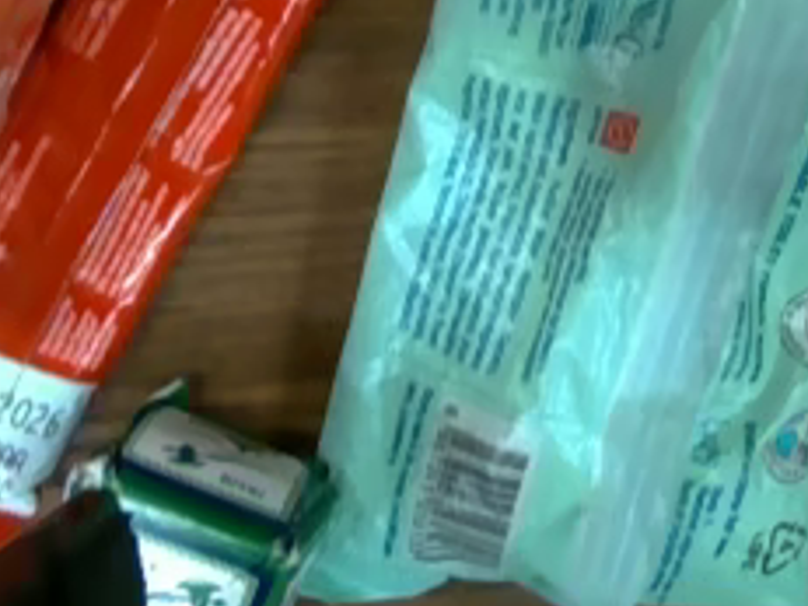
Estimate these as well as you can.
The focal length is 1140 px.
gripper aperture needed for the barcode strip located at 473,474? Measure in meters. 0.013 meters
